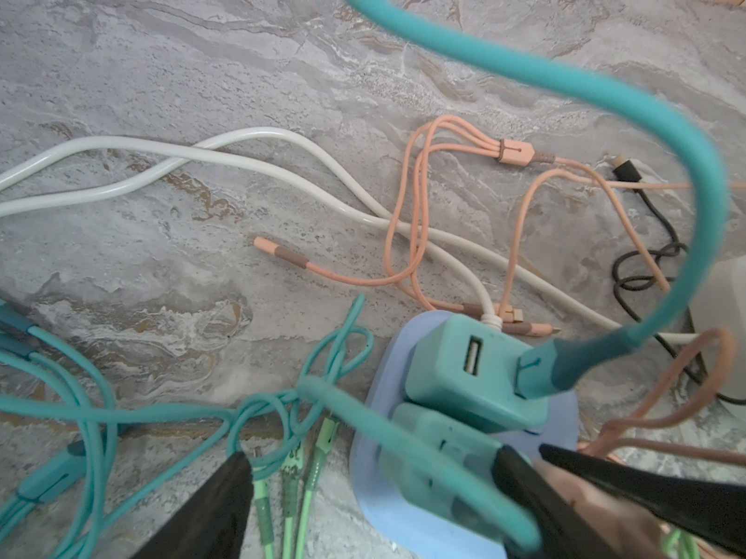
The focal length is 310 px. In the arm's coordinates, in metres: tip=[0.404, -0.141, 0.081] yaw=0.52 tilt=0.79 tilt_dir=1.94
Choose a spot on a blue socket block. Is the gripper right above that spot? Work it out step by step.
Blue socket block: pixel (465, 364)
Spot straight below the gripper: (348, 437)
Gap right in the picture ≈ 0.032 m
Gap up in the picture ≈ 0.028 m
Picture right, in the arm's axes = (cos(yaw), sin(yaw)) = (cos(0.52), sin(0.52)) = (0.868, 0.497)
Picture up, in the arm's axes = (-sin(yaw), cos(yaw)) = (-0.497, 0.868)
Move = gap right × picture right + gap up × picture up = 0.032 × (0.868, 0.497) + 0.028 × (-0.497, 0.868) = (0.014, 0.040) m
Target = tip + move = (0.404, -0.141) + (0.014, 0.040) = (0.418, -0.101) m
Length of the move = √(0.014² + 0.040²) = 0.042 m
Lined up (within 0.02 m)? 0.042 ≥ 0.02, so no
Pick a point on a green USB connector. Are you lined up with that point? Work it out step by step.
Green USB connector: pixel (328, 427)
Spot straight below the gripper: (348, 437)
Gap right in the picture ≈ -0.010 m
Gap up in the picture ≈ 0.005 m
Picture right, in the arm's axes = (cos(yaw), sin(yaw)) = (cos(0.52), sin(0.52)) = (0.868, 0.497)
Picture up, in the arm's axes = (-sin(yaw), cos(yaw)) = (-0.497, 0.868)
Move = gap right × picture right + gap up × picture up = -0.010 × (0.868, 0.497) + 0.005 × (-0.497, 0.868) = (-0.011, -0.001) m
Target = tip + move = (0.404, -0.141) + (-0.011, -0.001) = (0.393, -0.142) m
Length of the move = √((-0.011)² + (-0.001)²) = 0.011 m
Lined up (within 0.02 m)? 0.011 < 0.02, so yes
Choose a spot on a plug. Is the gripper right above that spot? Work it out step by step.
Plug: pixel (4, 344)
Spot straight below the gripper: (348, 437)
Gap right in the picture ≈ -0.159 m
Gap up in the picture ≈ 0.042 m
Picture right, in the arm's axes = (cos(yaw), sin(yaw)) = (cos(0.52), sin(0.52)) = (0.868, 0.497)
Picture up, in the arm's axes = (-sin(yaw), cos(yaw)) = (-0.497, 0.868)
Move = gap right × picture right + gap up × picture up = -0.159 × (0.868, 0.497) + 0.042 × (-0.497, 0.868) = (-0.159, -0.043) m
Target = tip + move = (0.404, -0.141) + (-0.159, -0.043) = (0.245, -0.184) m
Length of the move = √((-0.159)² + (-0.043)²) = 0.165 m
Lined up (within 0.02 m)? 0.165 ≥ 0.02, so no
